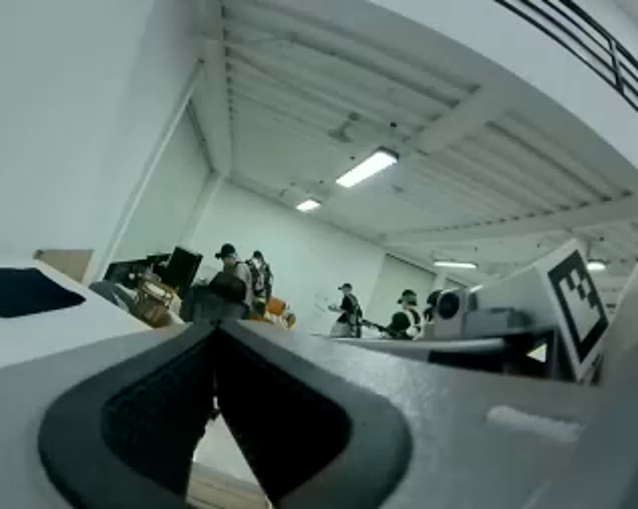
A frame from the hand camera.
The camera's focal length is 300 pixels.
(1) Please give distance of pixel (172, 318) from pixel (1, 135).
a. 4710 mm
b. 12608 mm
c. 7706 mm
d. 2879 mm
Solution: d
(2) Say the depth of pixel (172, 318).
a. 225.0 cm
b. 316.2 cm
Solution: b
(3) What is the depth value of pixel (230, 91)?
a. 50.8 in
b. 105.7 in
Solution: b
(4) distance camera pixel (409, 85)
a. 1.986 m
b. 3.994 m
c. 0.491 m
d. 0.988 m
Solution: a
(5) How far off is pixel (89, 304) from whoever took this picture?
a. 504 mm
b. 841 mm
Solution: b
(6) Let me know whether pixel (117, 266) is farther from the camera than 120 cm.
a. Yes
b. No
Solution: a
